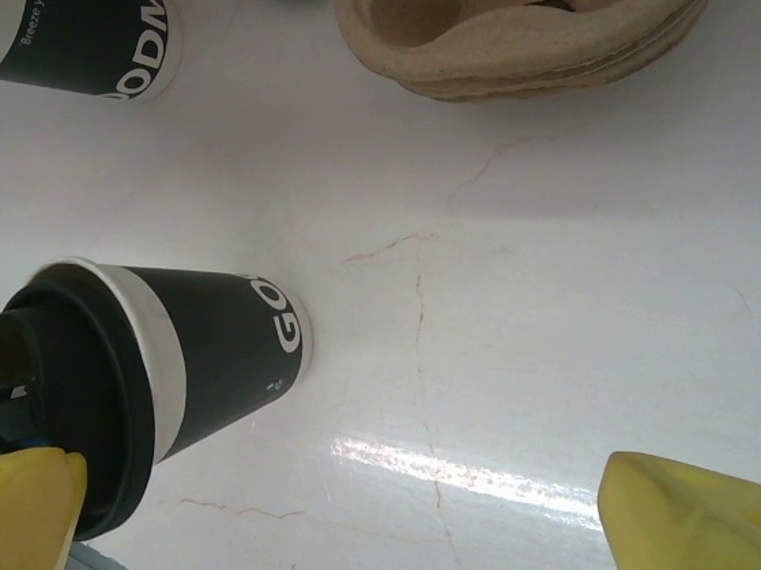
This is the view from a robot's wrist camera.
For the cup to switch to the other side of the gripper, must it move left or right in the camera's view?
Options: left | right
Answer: right
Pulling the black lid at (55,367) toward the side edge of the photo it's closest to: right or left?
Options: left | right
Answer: left
